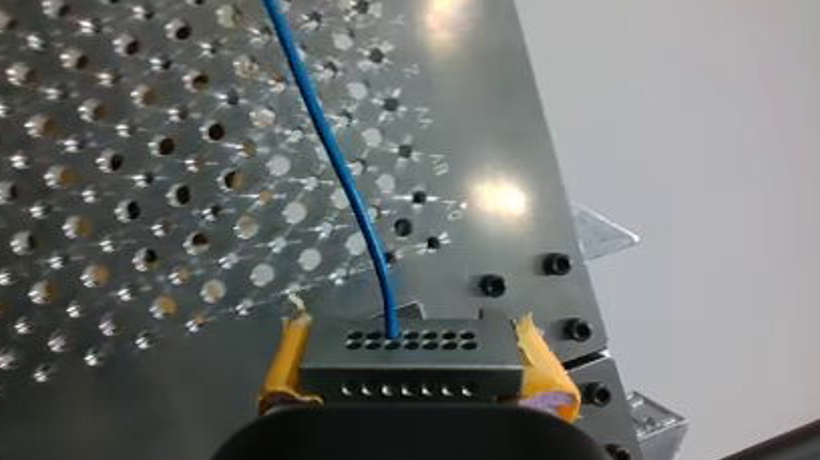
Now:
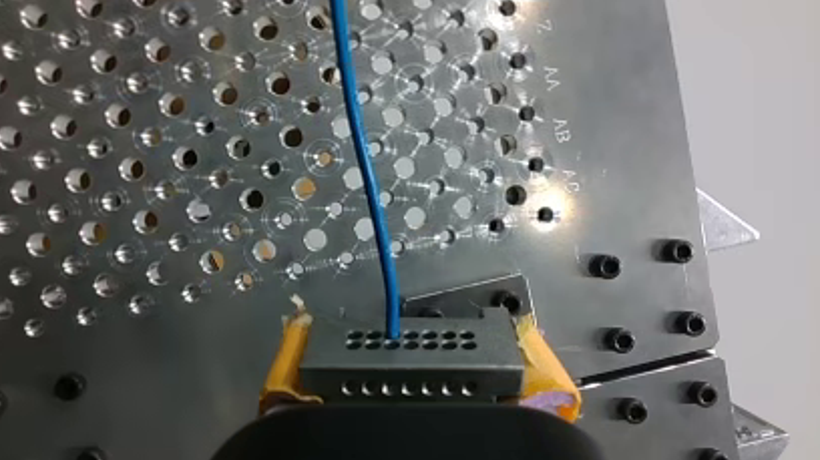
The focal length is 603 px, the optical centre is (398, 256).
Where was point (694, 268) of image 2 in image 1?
[574, 278]
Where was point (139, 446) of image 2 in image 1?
out of view
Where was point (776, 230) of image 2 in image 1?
[657, 232]
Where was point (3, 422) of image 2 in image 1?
out of view
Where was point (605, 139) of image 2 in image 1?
[480, 168]
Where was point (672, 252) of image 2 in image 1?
[552, 265]
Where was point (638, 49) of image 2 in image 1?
[500, 83]
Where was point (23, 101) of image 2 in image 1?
out of view
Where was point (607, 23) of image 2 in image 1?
[470, 62]
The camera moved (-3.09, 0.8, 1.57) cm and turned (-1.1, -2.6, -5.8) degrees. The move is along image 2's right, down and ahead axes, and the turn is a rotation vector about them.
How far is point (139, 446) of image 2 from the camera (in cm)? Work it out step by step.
In image 1: out of view, so can't triangulate
Depth by eye ≈ 23.5 cm
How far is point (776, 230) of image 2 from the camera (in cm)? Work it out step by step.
In image 1: (657, 232)
Lens distortion: small
Without the rotation = (657, 232) rotated by (1.1, 2.6, 5.8) degrees = (692, 248)
Shift in x = 692 − 776 = -84 px
Pixels from centre = 692 − 398 = 294 px
Depth = (focal length × move right − pixels from centre × move ahead) ÷ shift = (603 × (-3.09) − 294 × 1.57) ÷ (-84) = (-1863.27 − 461.58) ÷ (-84) = -2324.85 ÷ (-84) = 27.7 cm
